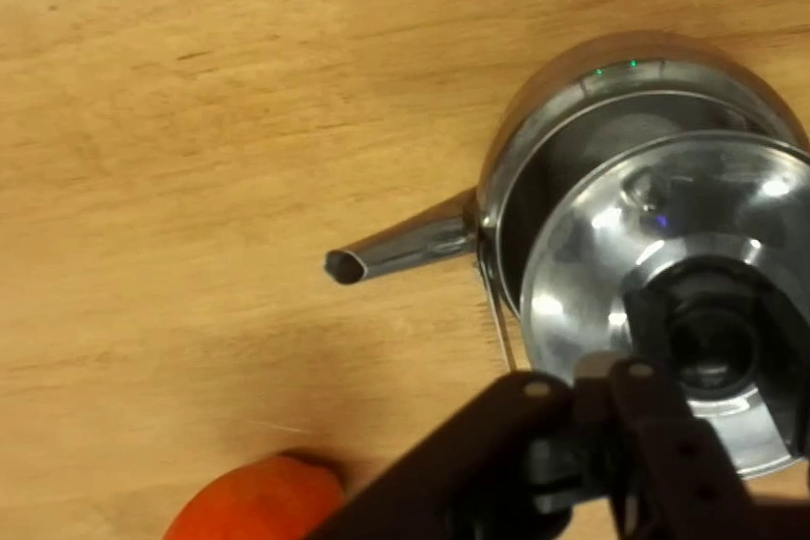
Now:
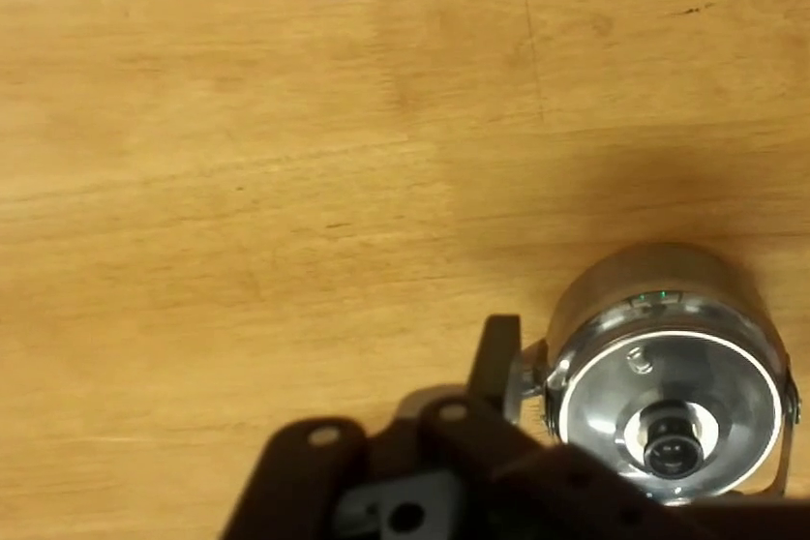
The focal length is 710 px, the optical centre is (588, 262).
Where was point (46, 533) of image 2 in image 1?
out of view
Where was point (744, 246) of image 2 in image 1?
[739, 53]
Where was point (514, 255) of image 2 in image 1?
[433, 85]
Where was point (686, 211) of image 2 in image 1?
[658, 5]
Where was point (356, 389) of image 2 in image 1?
[248, 295]
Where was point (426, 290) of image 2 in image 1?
[322, 146]
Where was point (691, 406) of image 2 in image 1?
moved
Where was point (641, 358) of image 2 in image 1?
moved
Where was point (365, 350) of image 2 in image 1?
[252, 239]
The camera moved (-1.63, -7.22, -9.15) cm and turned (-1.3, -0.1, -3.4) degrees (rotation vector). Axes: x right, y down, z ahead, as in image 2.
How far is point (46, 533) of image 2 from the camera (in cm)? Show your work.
Same point in image 1: out of view, so can't triangulate
Depth ≈ 45.4 cm
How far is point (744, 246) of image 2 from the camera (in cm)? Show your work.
Same point in image 1: (739, 53)
Lens distortion: small
With the camera's turn undone = (739, 53) rotated by (1.3, 0.1, 3.4) degrees = (754, 45)
Shift in y = 45 - 246 = -201 px
Pixels from centre = 45 - 262 = -217 px
Depth = (focal length · move down - pixels from centre · move ahead) / shift = (710 · (-7.22) - (-217) · (-9.15)) / (-201) = (-5126.2 - 1985.55) / (-201) = -7111.75 / (-201) = 35.4 cm
